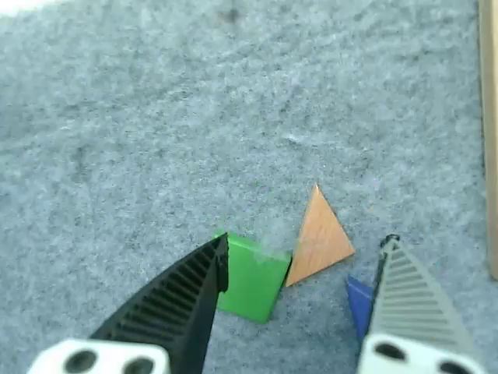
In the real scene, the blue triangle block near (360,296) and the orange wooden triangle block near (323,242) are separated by 3.1cm, point to point.
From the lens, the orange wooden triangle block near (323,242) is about 14.8cm away.
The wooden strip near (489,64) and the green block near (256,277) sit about 12.3cm from each other.
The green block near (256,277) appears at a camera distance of 15.4cm.
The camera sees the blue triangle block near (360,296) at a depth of 15.5cm.
